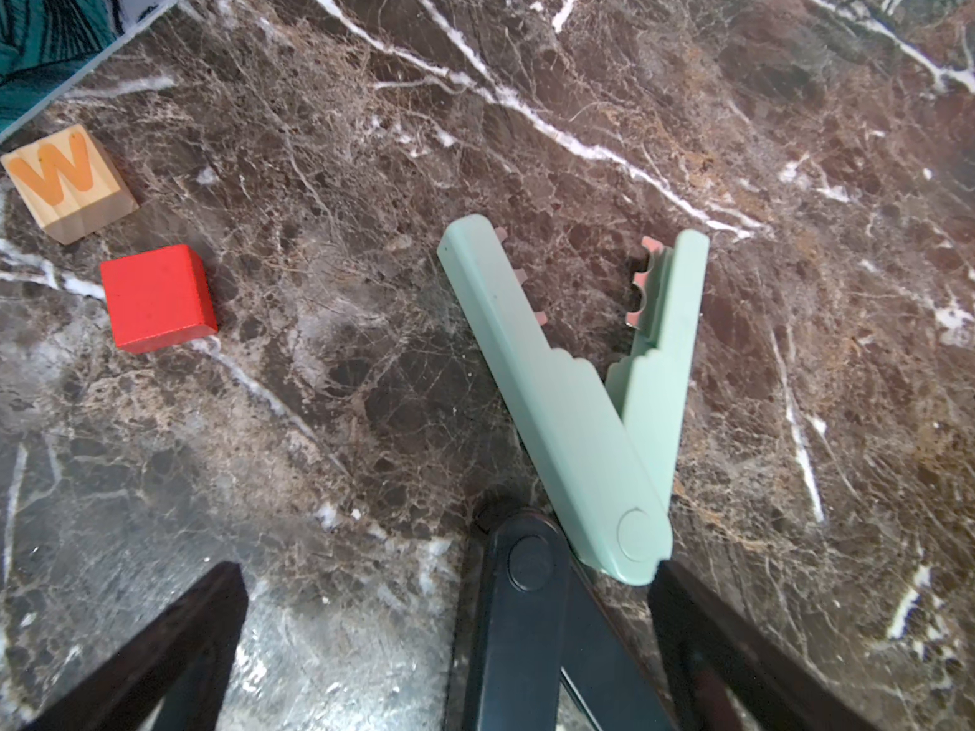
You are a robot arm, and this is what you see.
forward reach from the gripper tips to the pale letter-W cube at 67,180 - 99 mm
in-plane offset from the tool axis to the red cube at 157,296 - 102 mm left and 35 mm up
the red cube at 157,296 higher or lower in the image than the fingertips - higher
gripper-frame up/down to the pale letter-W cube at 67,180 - 69 mm up
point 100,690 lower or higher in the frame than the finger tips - lower
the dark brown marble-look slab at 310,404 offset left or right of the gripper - 53 mm left
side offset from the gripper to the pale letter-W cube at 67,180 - 137 mm left
